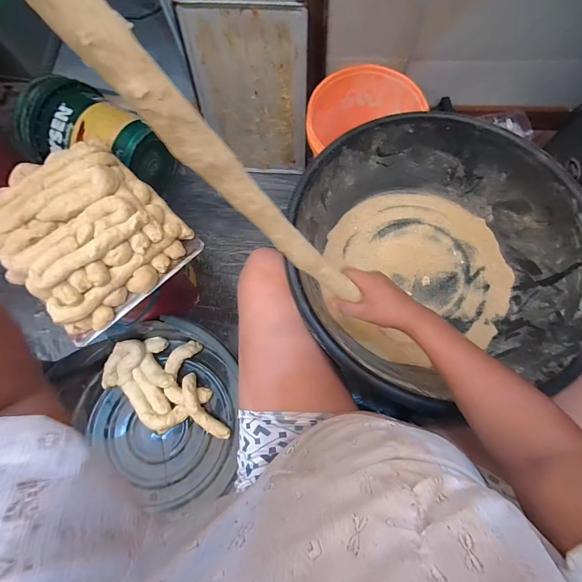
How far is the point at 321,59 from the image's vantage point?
85.3 cm

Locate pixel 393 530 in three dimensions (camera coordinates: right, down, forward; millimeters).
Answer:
(78, 180, 223)

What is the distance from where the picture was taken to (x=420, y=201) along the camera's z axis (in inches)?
27.35

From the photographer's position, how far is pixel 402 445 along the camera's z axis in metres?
0.32

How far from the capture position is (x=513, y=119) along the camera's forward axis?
0.96 m

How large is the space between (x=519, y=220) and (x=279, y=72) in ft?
2.46

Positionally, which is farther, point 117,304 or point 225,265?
point 225,265

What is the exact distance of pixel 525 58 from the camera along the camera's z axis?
3.219 ft

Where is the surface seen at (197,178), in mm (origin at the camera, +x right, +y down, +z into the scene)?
(-319, -394, 1060)

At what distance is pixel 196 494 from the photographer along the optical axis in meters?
0.84

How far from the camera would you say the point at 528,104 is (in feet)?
3.45

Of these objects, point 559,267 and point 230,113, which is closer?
point 559,267

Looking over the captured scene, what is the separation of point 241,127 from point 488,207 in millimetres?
763

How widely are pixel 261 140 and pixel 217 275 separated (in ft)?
1.56

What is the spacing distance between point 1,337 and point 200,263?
77.8cm

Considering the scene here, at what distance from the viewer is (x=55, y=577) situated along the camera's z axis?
0.525 ft

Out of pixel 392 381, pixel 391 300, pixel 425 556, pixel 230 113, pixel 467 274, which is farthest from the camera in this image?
pixel 230 113

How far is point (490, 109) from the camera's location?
964mm

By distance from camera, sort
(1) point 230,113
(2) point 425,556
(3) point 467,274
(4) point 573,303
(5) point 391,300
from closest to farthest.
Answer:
(2) point 425,556 → (5) point 391,300 → (4) point 573,303 → (3) point 467,274 → (1) point 230,113

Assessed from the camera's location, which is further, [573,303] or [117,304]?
[117,304]

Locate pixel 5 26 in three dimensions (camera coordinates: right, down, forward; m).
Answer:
(-1.004, -0.938, 1.117)

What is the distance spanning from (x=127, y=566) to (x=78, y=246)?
58.4cm

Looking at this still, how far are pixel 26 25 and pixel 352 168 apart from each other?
4.782 ft
